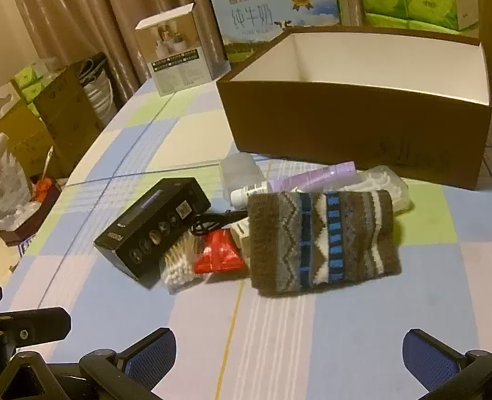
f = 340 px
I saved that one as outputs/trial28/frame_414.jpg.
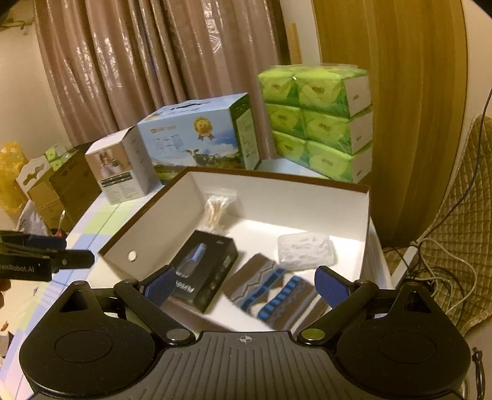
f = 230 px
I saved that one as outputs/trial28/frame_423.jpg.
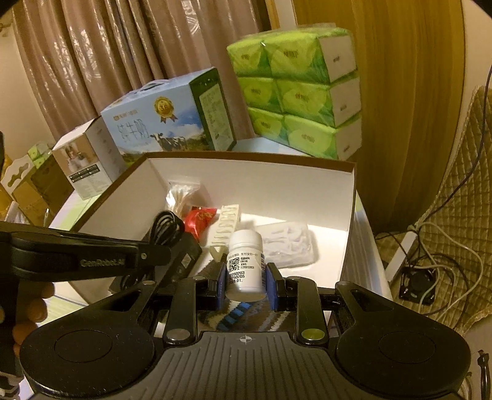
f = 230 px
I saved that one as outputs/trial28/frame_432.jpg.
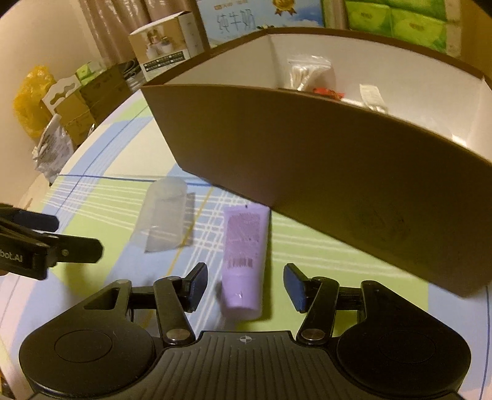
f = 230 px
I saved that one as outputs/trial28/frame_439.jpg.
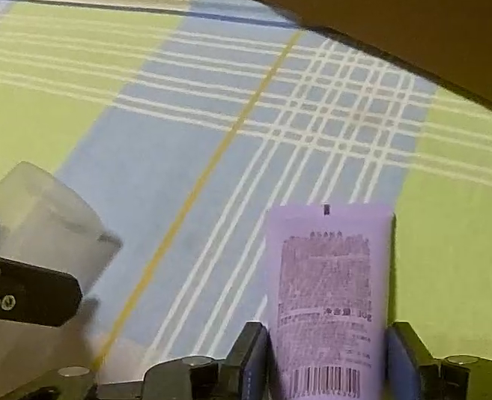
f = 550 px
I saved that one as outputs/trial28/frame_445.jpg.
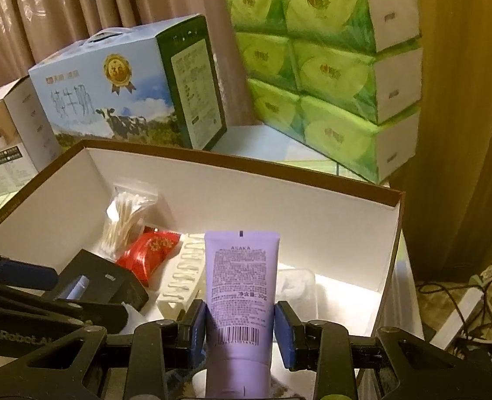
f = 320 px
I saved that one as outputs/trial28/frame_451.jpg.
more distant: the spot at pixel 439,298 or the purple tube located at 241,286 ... the spot at pixel 439,298
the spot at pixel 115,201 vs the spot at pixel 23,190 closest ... the spot at pixel 23,190
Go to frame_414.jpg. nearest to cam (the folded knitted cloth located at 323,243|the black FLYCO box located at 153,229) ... the folded knitted cloth
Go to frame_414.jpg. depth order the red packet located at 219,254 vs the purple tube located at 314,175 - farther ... the purple tube
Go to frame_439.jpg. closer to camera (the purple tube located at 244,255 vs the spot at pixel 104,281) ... the purple tube located at 244,255
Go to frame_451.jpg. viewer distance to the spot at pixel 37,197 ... 304 mm
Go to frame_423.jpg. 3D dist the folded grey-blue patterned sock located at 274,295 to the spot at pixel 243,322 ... 58 mm
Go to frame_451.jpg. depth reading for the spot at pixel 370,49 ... 278 mm
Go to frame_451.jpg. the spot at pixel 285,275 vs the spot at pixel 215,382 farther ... the spot at pixel 285,275
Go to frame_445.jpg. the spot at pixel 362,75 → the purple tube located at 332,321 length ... 140 mm
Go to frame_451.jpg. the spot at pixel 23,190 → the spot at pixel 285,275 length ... 278 mm
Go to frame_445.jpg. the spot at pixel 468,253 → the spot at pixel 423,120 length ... 65 mm
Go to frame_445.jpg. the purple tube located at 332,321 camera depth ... 140 mm
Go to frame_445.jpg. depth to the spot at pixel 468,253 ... 181 mm
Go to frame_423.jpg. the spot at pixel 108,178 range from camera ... 568 mm
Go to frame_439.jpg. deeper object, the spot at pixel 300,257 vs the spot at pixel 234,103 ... the spot at pixel 300,257
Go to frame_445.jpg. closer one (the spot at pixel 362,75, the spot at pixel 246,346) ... the spot at pixel 246,346
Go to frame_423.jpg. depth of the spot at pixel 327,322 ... 63 mm
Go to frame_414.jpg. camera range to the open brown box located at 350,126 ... 392 mm
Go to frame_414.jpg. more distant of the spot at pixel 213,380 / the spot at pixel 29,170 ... the spot at pixel 29,170
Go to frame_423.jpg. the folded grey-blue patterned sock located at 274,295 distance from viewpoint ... 304 mm
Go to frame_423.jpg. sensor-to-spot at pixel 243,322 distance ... 301 mm
